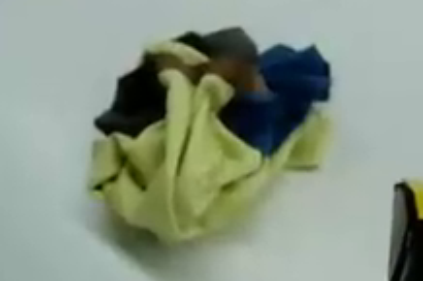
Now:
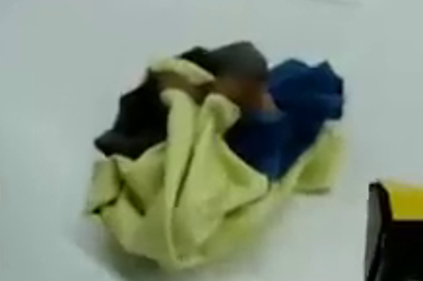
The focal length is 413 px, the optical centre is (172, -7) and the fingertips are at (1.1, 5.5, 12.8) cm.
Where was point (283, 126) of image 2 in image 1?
[275, 106]
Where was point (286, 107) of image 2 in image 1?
[277, 88]
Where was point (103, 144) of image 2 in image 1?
[103, 123]
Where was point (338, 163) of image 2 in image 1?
[326, 142]
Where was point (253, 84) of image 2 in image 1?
[245, 66]
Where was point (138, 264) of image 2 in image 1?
[139, 237]
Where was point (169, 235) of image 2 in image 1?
[171, 206]
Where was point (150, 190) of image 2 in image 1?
[151, 165]
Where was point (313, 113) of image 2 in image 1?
[302, 94]
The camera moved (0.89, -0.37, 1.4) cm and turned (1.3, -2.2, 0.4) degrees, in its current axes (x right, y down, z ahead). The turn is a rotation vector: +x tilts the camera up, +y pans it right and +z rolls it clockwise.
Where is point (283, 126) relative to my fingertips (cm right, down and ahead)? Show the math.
Same point in image 1: (275, 106)
Lens distortion: too large to triangulate
Depth by eye ≈ 25.8 cm
Right of the camera ≈ 7.4 cm
Down from the camera ≈ 8.9 cm
Offset = (right, down, depth) - fingertips = (7.4, 8.9, 25.8) - (1.1, 5.5, 12.8) = (6.3, 3.4, 13.0) cm
Is that point where the fingertips would close? no
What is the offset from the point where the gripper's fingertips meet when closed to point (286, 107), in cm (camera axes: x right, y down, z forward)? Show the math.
Same point in image 1: (277, 88)
Lens distortion: too large to triangulate
Depth by eye ≈ 27.3 cm
Right of the camera ≈ 7.9 cm
Down from the camera ≈ 8.0 cm
Offset = (right, down, depth) - fingertips = (7.9, 8.0, 27.3) - (1.1, 5.5, 12.8) = (6.8, 2.5, 14.5) cm
Is that point where the fingertips would close? no
